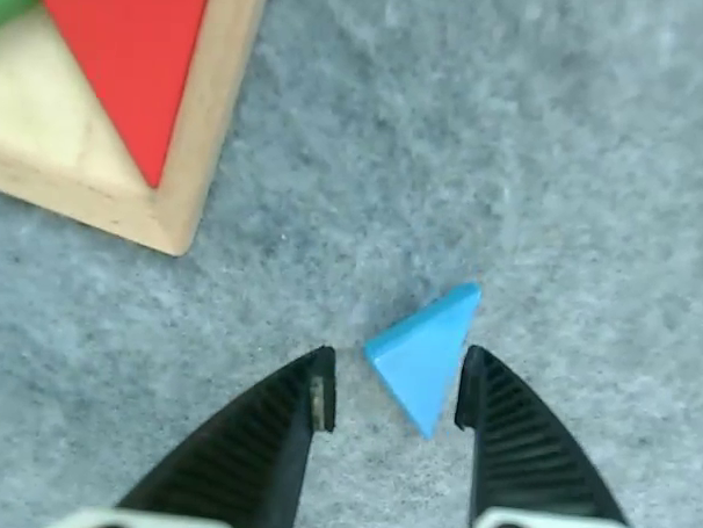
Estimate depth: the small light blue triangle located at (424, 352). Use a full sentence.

In this image, the depth of the small light blue triangle located at (424, 352) is roughly 5.3 inches.

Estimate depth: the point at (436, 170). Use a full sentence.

In this image, the depth of the point at (436, 170) is roughly 5.0 inches.

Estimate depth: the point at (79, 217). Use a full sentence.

In this image, the depth of the point at (79, 217) is roughly 5.0 inches.

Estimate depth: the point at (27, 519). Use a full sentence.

In this image, the depth of the point at (27, 519) is roughly 6.8 inches.

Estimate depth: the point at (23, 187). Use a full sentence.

In this image, the depth of the point at (23, 187) is roughly 4.9 inches.

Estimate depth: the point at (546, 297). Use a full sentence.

In this image, the depth of the point at (546, 297) is roughly 5.5 inches.

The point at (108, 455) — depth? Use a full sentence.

The point at (108, 455) lies at roughly 6.4 inches from the camera.

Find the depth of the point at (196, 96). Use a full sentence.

The camera sees the point at (196, 96) at a depth of 4.6 inches.

